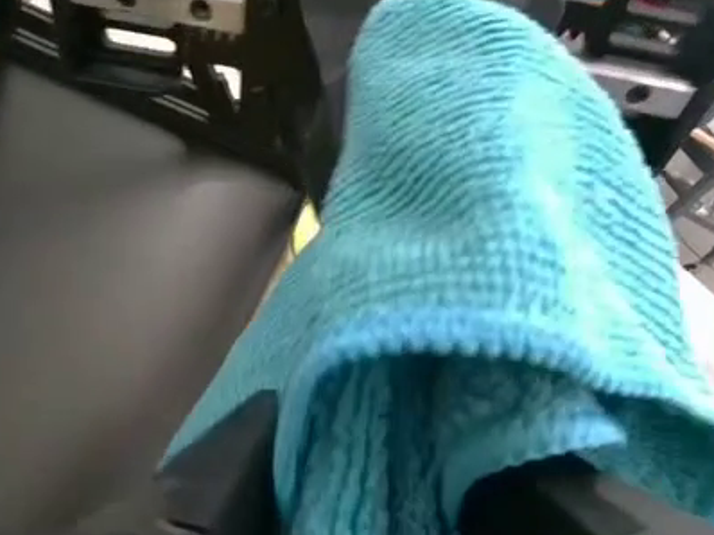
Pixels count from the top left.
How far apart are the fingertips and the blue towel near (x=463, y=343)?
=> 1.7 in
